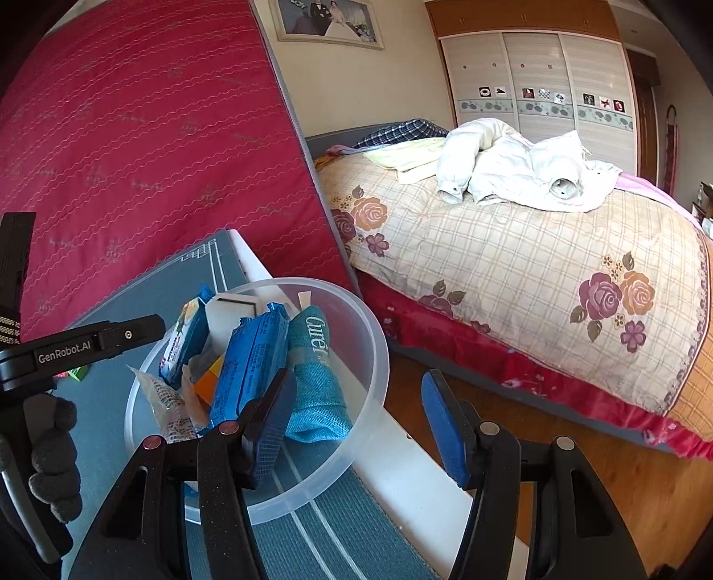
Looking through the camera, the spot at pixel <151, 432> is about 16 cm away.
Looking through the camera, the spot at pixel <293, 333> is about 18 cm away.
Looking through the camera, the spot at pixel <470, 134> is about 74 cm away.
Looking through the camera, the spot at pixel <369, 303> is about 101 cm away.
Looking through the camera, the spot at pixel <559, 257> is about 59 cm away.
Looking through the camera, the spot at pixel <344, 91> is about 170 cm away.
